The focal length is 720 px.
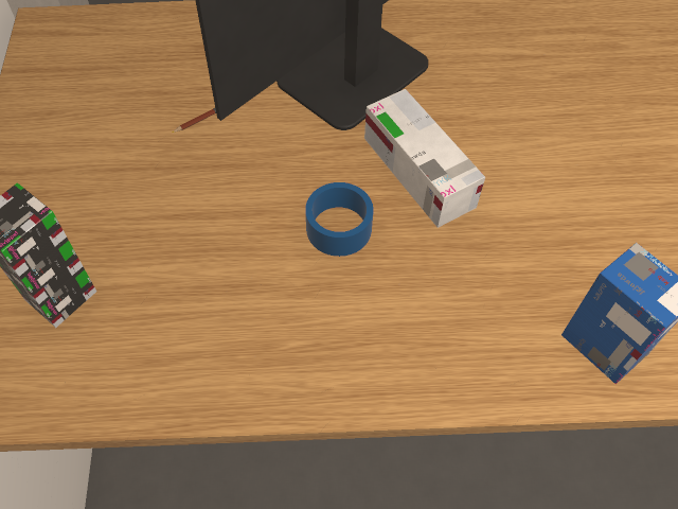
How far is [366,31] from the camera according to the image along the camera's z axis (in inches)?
43.64

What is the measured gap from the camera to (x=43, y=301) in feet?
2.975

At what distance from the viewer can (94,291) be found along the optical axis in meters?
0.985

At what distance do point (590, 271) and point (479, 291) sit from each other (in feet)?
0.521

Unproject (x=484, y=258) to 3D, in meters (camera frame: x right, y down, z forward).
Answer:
(0.204, 0.005, 1.027)

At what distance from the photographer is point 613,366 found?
0.910m

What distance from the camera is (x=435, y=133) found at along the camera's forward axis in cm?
105.3

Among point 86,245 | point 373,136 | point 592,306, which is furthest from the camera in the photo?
point 373,136

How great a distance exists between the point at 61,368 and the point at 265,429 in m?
0.281

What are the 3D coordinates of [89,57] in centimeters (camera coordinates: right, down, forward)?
(-43.1, -34.0, 123.4)

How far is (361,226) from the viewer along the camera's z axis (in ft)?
3.266

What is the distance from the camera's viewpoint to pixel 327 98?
1174 mm

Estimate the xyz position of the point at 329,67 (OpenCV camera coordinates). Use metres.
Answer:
(-0.015, -0.313, 1.212)

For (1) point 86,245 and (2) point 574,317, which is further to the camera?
(1) point 86,245

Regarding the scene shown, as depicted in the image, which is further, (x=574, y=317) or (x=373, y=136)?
(x=373, y=136)

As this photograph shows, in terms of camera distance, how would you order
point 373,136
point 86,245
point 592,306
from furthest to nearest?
point 373,136, point 86,245, point 592,306

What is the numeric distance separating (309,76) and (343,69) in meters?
0.059

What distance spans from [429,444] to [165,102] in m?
1.015

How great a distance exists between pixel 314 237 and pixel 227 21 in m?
0.307

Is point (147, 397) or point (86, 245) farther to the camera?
point (86, 245)

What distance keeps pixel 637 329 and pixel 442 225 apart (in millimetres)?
316

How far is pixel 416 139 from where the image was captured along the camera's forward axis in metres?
1.046

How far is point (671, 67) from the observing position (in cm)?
123.1
